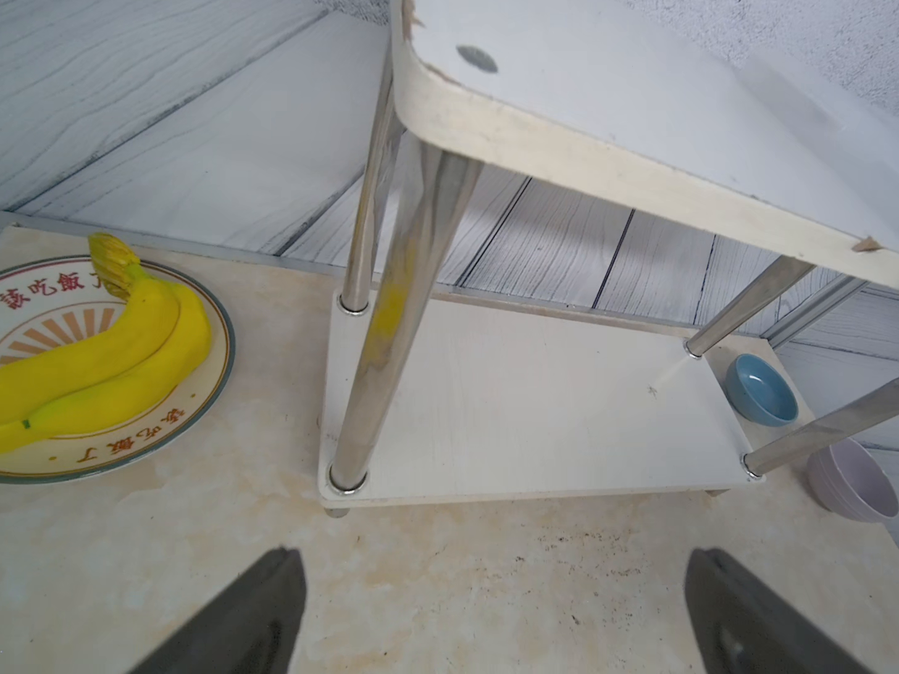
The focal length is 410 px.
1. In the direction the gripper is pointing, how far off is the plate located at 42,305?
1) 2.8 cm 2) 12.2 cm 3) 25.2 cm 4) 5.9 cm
3
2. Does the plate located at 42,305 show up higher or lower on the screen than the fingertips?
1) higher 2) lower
1
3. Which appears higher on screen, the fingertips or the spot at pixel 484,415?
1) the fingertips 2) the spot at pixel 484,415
2
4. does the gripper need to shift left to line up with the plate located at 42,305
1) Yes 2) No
1
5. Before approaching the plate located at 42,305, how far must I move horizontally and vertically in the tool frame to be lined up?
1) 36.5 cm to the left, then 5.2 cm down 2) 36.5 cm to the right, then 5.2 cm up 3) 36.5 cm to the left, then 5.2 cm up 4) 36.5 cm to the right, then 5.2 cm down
1
